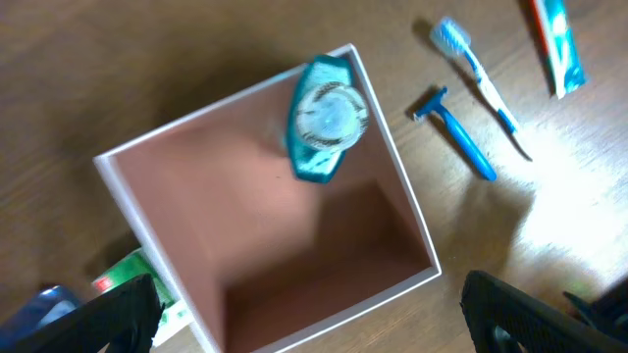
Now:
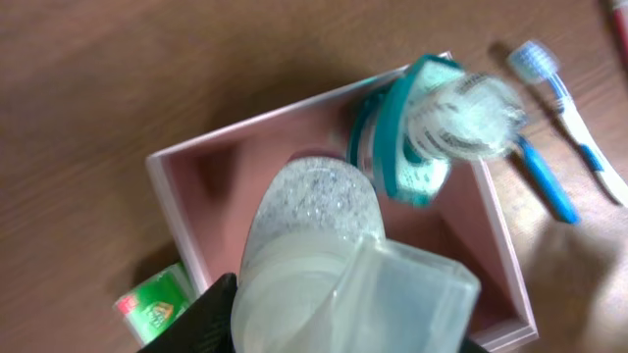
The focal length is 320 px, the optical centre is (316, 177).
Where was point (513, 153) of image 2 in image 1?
[439, 121]
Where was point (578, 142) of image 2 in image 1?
[494, 108]
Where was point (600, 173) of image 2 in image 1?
[513, 134]
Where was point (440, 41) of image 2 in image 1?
[366, 22]
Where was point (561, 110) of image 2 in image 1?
[479, 79]
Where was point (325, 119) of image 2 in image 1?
[262, 107]
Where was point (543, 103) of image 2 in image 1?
[463, 74]
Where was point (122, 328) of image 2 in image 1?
hidden
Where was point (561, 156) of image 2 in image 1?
[480, 121]
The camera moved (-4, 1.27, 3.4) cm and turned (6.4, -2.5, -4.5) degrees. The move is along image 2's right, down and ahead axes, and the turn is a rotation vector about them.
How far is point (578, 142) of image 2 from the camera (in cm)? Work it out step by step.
In image 1: (494, 108)
Lens distortion: small
With the camera's turn undone = (494, 108) rotated by (-6.4, 2.5, 4.5) degrees = (513, 158)
Disparity in x = 513 - 578 = -65 px
Pixels from centre = 513 - 316 = 197 px
Depth = (focal length × move right - pixels from centre × move ahead) / disparity = (320 × (-4) - 197 × 3.4) / (-65) = (-1280 - 669.8) / (-65) = -1949.8 / (-65) = 30.0 cm
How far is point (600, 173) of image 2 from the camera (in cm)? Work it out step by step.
In image 1: (513, 134)
Lens distortion: small
With the camera's turn undone = (513, 134) rotated by (-6.4, 2.5, 4.5) degrees = (533, 186)
Disparity in x = 533 - 600 = -67 px
Pixels from centre = 533 - 316 = 217 px
Depth = (focal length × move right - pixels from centre × move ahead) / disparity = (320 × (-4) - 217 × 3.4) / (-67) = (-1280 - 737.8) / (-67) = -2017.8 / (-67) = 30.1 cm
